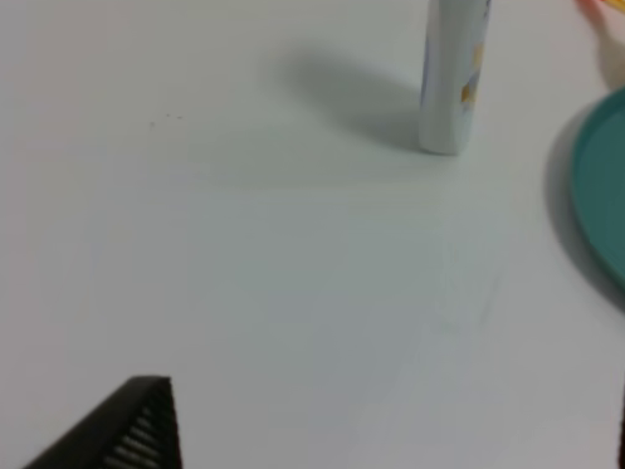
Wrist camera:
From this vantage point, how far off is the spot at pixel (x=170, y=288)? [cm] It's 40.0 cm away.
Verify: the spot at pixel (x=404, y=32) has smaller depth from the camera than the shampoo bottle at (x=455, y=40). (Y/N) N
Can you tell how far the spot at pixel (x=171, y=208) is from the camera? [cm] The spot at pixel (x=171, y=208) sits about 43.6 cm away.
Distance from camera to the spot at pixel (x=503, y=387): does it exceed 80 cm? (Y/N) N
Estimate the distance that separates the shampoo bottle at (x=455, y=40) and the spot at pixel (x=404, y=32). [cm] Estimated: 15.6 cm.
